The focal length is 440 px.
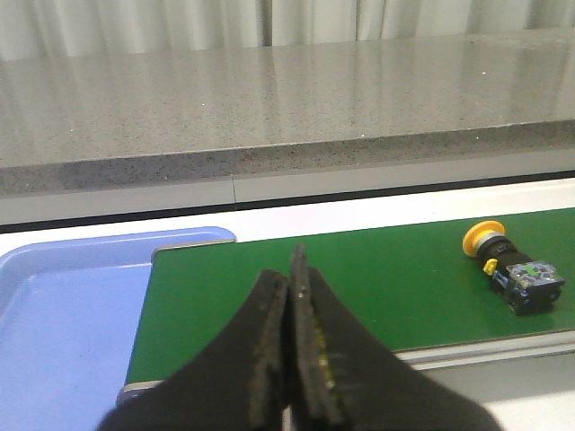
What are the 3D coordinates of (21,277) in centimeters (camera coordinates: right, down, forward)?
(-28.9, 8.8, 48.1)

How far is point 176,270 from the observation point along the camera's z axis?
39.0 cm

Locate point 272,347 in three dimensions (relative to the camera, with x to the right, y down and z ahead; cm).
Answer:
(-0.3, 2.6, 7.5)

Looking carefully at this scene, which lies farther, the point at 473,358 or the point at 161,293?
the point at 161,293

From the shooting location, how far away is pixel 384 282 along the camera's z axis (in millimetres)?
367

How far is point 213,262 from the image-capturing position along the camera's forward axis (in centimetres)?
39.9

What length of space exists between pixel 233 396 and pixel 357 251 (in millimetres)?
353

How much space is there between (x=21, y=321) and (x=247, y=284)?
24.0cm

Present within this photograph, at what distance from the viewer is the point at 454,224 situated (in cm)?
43.3

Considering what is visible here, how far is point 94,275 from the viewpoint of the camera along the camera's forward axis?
19.25 inches

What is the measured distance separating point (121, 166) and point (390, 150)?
13.63 inches

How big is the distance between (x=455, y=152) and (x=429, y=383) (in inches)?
22.89

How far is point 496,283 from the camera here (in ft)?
1.148

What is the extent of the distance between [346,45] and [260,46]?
21.9 centimetres

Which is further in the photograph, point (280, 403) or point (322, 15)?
point (322, 15)

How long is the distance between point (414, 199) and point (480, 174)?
0.110 metres

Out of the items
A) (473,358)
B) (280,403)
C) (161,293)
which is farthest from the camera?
(161,293)

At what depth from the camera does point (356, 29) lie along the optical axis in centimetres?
114.9

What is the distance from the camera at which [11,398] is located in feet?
1.173

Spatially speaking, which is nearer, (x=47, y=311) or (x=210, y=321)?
(x=210, y=321)

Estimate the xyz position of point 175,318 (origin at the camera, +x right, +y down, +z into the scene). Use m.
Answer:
(-0.087, 0.095, 0.342)

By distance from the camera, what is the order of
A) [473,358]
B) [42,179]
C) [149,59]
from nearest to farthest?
[473,358] → [42,179] → [149,59]

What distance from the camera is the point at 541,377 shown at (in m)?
0.358
